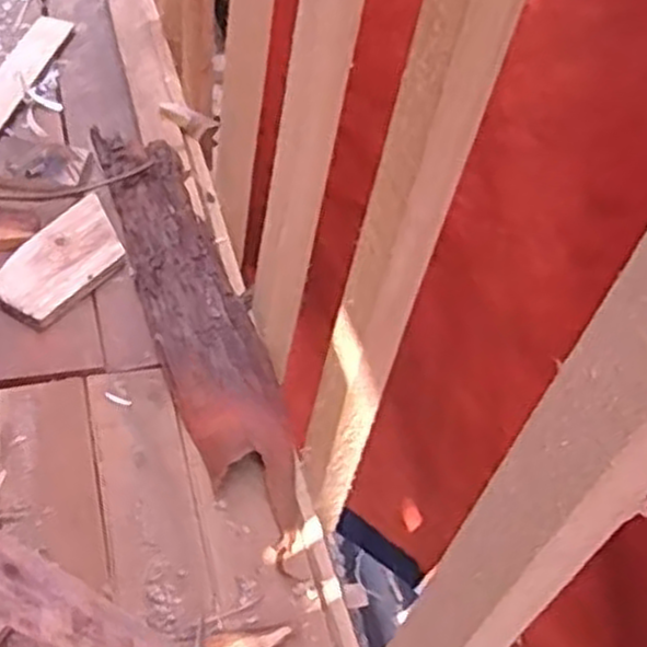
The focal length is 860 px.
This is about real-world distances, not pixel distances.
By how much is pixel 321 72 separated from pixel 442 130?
23.2cm

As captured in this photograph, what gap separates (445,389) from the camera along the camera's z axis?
1.079 metres

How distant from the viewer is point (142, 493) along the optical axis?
751 millimetres

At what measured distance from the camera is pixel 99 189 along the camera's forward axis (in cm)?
97.3

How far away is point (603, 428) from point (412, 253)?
205mm

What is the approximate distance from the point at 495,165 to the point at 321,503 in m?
0.409

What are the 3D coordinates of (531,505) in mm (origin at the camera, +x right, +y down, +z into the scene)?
(97, 87, 424)

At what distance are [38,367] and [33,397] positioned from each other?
1.39 inches

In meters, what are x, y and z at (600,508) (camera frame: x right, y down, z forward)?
(0.120, 0.082, 0.397)

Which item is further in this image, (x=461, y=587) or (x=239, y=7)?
(x=239, y=7)

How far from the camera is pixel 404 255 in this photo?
54.5 cm

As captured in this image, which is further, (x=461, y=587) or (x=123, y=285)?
(x=123, y=285)

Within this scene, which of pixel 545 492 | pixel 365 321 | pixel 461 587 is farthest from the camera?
pixel 365 321

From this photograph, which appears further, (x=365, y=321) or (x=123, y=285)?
(x=123, y=285)

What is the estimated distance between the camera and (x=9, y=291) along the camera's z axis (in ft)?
2.776

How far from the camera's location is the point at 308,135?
730mm

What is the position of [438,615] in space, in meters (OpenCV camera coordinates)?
(0.068, 0.179, 0.532)

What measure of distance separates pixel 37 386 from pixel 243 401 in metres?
0.206

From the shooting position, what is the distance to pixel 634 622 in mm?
1102

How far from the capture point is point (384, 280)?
560 millimetres

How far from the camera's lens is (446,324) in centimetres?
105.9

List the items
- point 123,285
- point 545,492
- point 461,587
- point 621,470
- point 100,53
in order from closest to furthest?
point 621,470 → point 545,492 → point 461,587 → point 123,285 → point 100,53

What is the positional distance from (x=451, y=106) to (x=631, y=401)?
0.193 m
